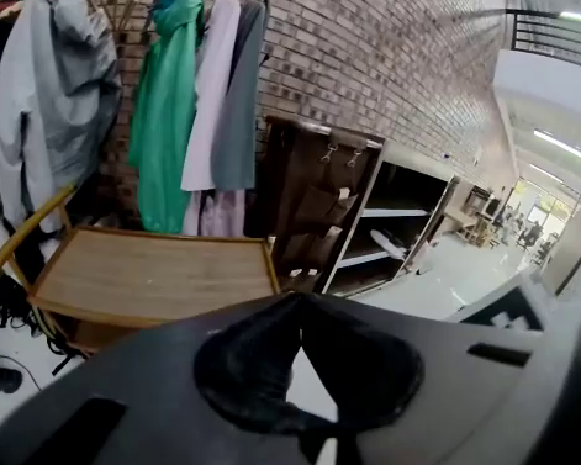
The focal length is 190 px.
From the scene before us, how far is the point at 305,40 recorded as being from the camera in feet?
1.99

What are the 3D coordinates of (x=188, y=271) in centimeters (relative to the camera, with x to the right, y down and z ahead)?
(-26.8, 10.8, 45.9)

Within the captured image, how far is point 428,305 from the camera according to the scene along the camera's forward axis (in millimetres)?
1516

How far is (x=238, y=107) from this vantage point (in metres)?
0.39

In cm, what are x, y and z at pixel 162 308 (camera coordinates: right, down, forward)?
(-27.9, 17.4, 35.8)

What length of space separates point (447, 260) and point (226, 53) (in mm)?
3245

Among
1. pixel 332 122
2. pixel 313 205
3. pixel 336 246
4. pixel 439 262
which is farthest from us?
pixel 439 262

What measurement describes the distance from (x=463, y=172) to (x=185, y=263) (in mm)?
3272

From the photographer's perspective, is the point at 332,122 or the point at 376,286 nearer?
the point at 332,122

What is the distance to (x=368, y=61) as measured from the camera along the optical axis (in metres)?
0.75

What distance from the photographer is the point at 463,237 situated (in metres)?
3.17

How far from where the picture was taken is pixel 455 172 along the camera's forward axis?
186.9 centimetres

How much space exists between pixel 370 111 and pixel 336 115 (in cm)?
27.2

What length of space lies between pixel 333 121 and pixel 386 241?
0.83 metres

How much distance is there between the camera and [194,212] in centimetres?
63.6

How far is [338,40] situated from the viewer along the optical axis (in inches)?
25.11

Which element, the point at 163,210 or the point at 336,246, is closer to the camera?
the point at 163,210

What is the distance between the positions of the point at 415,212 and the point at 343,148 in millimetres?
744

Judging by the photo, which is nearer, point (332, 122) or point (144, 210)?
point (144, 210)

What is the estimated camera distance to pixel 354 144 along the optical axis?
50.3cm

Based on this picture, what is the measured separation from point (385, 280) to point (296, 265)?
93.5 cm

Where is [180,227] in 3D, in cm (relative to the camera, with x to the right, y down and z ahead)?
(-34.3, -0.9, 53.9)

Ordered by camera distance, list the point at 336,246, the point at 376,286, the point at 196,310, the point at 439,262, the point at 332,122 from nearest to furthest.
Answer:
the point at 196,310
the point at 336,246
the point at 332,122
the point at 376,286
the point at 439,262
